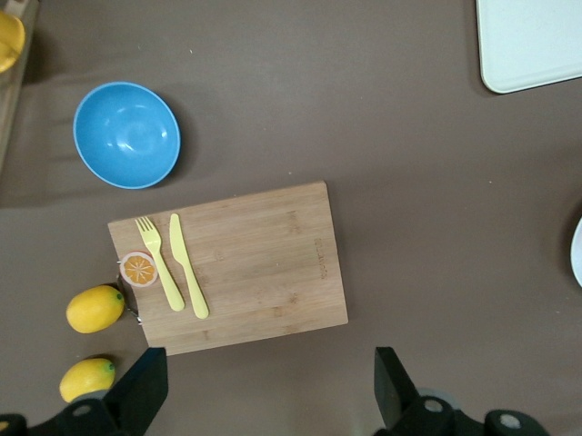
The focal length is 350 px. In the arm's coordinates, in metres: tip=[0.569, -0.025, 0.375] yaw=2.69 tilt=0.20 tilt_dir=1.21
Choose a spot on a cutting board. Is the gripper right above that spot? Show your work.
Cutting board: at (264, 250)
Going straight down, the gripper lands at: (281, 192)
Error right in the picture ≈ -0.029 m
Error up in the picture ≈ -0.089 m
Picture right, in the arm's axes = (cos(yaw), sin(yaw)) = (cos(2.69), sin(2.69)) = (-0.900, 0.436)
Picture up, in the arm's axes = (-sin(yaw), cos(yaw)) = (-0.436, -0.900)
Move = error right * picture right + error up * picture up = -0.029 * (-0.900, 0.436) + (-0.089) * (-0.436, -0.900) = (0.065, 0.067) m
Goal = tip + move = (0.569, -0.025) + (0.065, 0.067) = (0.634, 0.042) m
Length of the move = sqrt(0.065^2 + 0.067^2) = 0.093 m
Lined up (within 0.02 m)? 0.093 >= 0.02, so no
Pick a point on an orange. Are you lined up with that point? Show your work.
Orange: at (138, 270)
Going straight down, the gripper lands at: (281, 192)
Error right in the picture ≈ -0.223 m
Error up in the picture ≈ -0.115 m
Picture right, in the arm's axes = (cos(yaw), sin(yaw)) = (cos(2.69), sin(2.69)) = (-0.900, 0.436)
Picture up, in the arm's axes = (-sin(yaw), cos(yaw)) = (-0.436, -0.900)
Move = error right * picture right + error up * picture up = -0.223 * (-0.900, 0.436) + (-0.115) * (-0.436, -0.900) = (0.251, 0.006) m
Goal = tip + move = (0.569, -0.025) + (0.251, 0.006) = (0.820, -0.019) m
Length of the move = sqrt(0.251^2 + 0.006^2) = 0.251 m
Lined up (within 0.02 m)? 0.251 >= 0.02, so no
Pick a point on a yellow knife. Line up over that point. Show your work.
Yellow knife: at (176, 238)
Going straight down, the gripper lands at: (281, 192)
Error right in the picture ≈ -0.160 m
Error up in the picture ≈ -0.066 m
Picture right, in the arm's axes = (cos(yaw), sin(yaw)) = (cos(2.69), sin(2.69)) = (-0.900, 0.436)
Picture up, in the arm's axes = (-sin(yaw), cos(yaw)) = (-0.436, -0.900)
Move = error right * picture right + error up * picture up = -0.160 * (-0.900, 0.436) + (-0.066) * (-0.436, -0.900) = (0.173, -0.010) m
Goal = tip + move = (0.569, -0.025) + (0.173, -0.010) = (0.742, -0.035) m
Length of the move = sqrt(0.173^2 + (-0.010)^2) = 0.173 m
Lined up before moving (within 0.02 m)? 0.173 >= 0.02, so no
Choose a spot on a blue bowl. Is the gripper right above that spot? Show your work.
Blue bowl: at (125, 132)
Going straight down, the gripper lands at: (281, 192)
Error right in the picture ≈ -0.217 m
Error up in the picture ≈ 0.092 m
Picture right, in the arm's axes = (cos(yaw), sin(yaw)) = (cos(2.69), sin(2.69)) = (-0.900, 0.436)
Picture up, in the arm's axes = (-sin(yaw), cos(yaw)) = (-0.436, -0.900)
Move = error right * picture right + error up * picture up = -0.217 * (-0.900, 0.436) + 0.092 * (-0.436, -0.900) = (0.155, -0.177) m
Goal = tip + move = (0.569, -0.025) + (0.155, -0.177) = (0.724, -0.202) m
Length of the move = sqrt(0.155^2 + (-0.177)^2) = 0.235 m
Lined up (within 0.02 m)? 0.235 >= 0.02, so no
